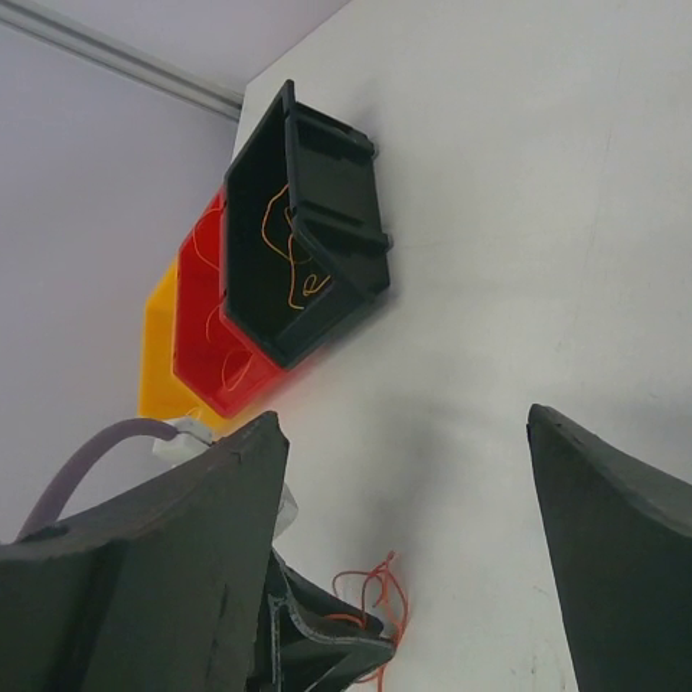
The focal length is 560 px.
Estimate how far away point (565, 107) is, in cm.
29.9
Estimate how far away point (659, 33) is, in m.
0.261
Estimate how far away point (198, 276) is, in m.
0.548
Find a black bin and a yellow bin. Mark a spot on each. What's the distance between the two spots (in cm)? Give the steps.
Black bin: at (306, 244), depth ≈ 35.5 cm
Yellow bin: at (166, 397), depth ≈ 61.0 cm
Gap across the image ≈ 23.2 cm
Depth gap = 61.0 - 35.5 = 25.5 cm
Total distance = √(gap across the image² + depth gap²) = √(23.2² + 25.5²) = 34.5 cm
